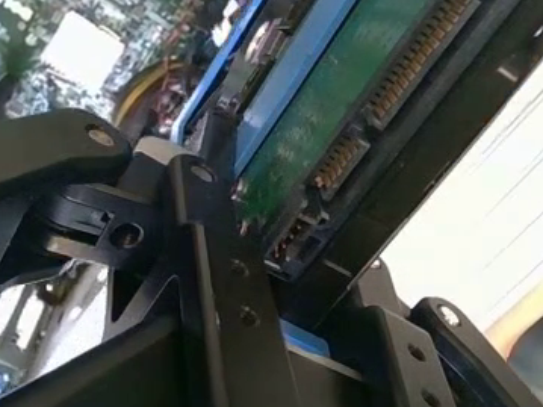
- Measure how far the point at [486, 238] and the point at [397, 245] are from each other.
Options: 5.4 inches | 3.6 inches | 2.4 inches | 1.6 inches
- 3.6 inches
- What's the z-distance of the point at [62, 391] from the camera?
Options: 5.6 inches | 2.7 inches
- 2.7 inches
- Which has the larger depth value, the point at [397, 245] or the point at [37, 141]?
Options: the point at [37, 141] | the point at [397, 245]
- the point at [397, 245]
- In this picture, how far from the camera is the point at [18, 345]?
Options: 37.0 inches | 8.4 inches | 17.6 inches | 77.7 inches
- 17.6 inches
